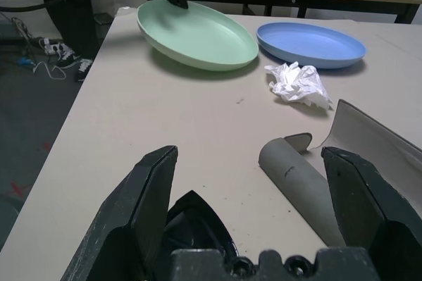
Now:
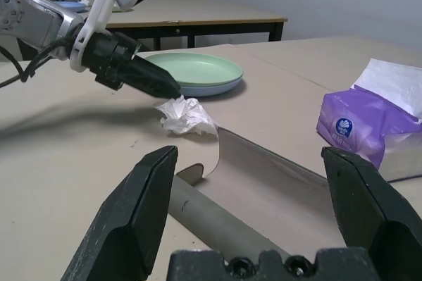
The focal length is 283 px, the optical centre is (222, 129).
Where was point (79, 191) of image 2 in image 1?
[185, 132]
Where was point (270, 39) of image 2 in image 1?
[397, 21]
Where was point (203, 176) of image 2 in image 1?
[308, 148]
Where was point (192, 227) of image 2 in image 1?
[292, 195]
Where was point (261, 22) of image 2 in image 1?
[392, 2]
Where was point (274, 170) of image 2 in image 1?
[399, 161]
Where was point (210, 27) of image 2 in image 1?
[329, 0]
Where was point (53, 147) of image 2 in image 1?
[167, 88]
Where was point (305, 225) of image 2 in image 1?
out of view
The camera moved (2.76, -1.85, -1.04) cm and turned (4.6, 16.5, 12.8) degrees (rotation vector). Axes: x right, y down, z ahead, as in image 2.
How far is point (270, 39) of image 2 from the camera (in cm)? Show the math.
Same point in image 1: (397, 21)
Lens distortion: small
With the camera's turn undone = (397, 21) rotated by (-4.6, -16.5, -12.8) degrees = (275, 34)
Shift in x = 275 - 270 = 5 px, too small to triangulate
Estimated depth ≈ 157.2 cm
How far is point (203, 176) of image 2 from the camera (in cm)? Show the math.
Same point in image 1: (308, 148)
Lens distortion: small
With the camera's turn undone = (308, 148) rotated by (-4.6, -16.5, -12.8) degrees = (229, 160)
Shift in x = 229 - 203 = 26 px
Pixels from centre = 229 - 222 = 7 px
Depth = (focal length · move right - pixels from centre · move ahead) / shift = (283 · 2.76 - 7 · (-1.04)) / 26 = (781.08 - (-7.28)) / 26 = 788.36 / 26 = 30.3 cm
